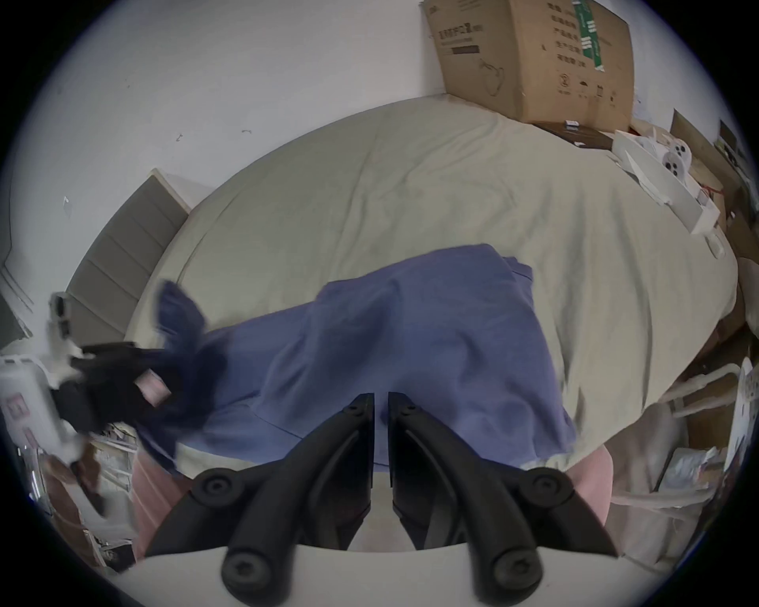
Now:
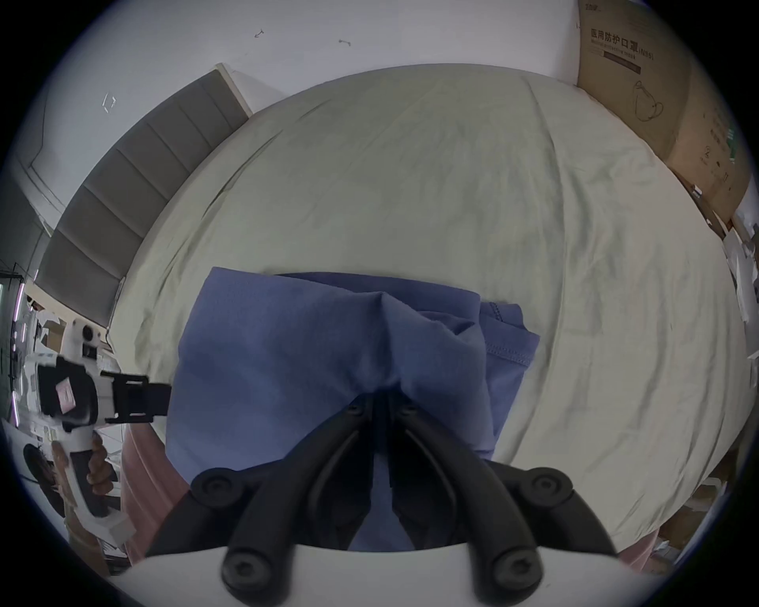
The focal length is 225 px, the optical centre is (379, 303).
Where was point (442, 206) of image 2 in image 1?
[275, 263]
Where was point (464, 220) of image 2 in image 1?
[283, 267]
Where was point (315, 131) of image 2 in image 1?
[226, 227]
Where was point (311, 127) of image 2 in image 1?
[225, 223]
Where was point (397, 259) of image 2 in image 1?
[252, 301]
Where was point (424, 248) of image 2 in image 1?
[263, 291]
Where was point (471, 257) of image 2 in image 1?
[282, 287]
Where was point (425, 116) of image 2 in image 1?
[286, 195]
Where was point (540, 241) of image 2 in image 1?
[322, 260]
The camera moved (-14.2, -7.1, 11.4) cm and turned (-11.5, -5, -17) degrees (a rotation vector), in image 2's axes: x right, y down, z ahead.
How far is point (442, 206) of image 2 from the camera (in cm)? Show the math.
Match in image 1: (275, 263)
Lens distortion: too large to triangulate
Depth by eye ≈ 16.8 cm
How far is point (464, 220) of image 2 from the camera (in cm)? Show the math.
Match in image 1: (283, 267)
Lens distortion: too large to triangulate
Depth by eye ≈ 15.8 cm
